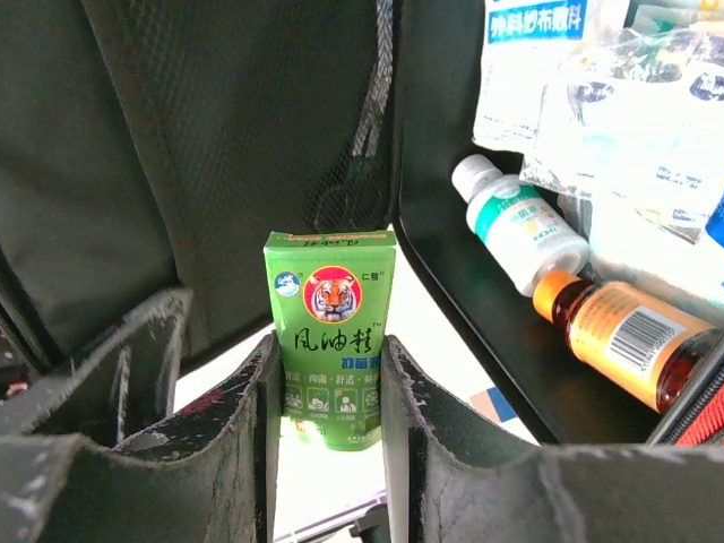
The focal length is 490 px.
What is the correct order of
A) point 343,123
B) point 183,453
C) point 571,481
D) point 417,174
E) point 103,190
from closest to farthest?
point 571,481 → point 183,453 → point 103,190 → point 343,123 → point 417,174

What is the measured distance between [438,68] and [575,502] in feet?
0.93

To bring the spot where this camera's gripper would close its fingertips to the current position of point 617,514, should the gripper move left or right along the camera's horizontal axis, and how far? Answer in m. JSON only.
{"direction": "right", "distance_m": 0.025}

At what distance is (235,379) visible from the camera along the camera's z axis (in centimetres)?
10.2

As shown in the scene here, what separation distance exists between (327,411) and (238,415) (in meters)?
0.06

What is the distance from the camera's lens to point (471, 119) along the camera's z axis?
0.31m

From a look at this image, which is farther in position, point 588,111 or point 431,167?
point 431,167

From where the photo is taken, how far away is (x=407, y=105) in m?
0.29

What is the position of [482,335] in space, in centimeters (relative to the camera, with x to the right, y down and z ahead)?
(6.8, 3.6, 27.8)

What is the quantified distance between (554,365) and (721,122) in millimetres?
132

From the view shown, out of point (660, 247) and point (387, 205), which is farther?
point (387, 205)

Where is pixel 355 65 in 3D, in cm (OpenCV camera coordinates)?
(-0.4, -10.8, 25.6)

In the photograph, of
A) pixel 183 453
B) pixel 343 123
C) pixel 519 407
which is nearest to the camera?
pixel 183 453

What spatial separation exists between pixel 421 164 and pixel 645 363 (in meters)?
0.17

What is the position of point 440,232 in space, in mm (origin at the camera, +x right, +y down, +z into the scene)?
(53, -26, 332)

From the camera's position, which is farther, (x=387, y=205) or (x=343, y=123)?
(x=387, y=205)

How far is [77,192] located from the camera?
19.7 cm

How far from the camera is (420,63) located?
0.27 metres

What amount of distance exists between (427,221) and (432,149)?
1.91 inches

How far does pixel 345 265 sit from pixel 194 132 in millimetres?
134

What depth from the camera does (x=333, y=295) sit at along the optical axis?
0.419 feet

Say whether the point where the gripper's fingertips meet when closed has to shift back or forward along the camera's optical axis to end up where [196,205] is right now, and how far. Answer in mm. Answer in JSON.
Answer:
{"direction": "forward", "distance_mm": 91}

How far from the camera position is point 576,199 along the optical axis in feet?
0.85

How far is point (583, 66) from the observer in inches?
8.16

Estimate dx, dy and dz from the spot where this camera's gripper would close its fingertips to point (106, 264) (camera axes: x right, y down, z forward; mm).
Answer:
(-109, -25, 73)

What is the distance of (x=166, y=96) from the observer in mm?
203

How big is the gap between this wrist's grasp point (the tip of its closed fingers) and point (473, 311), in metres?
0.16
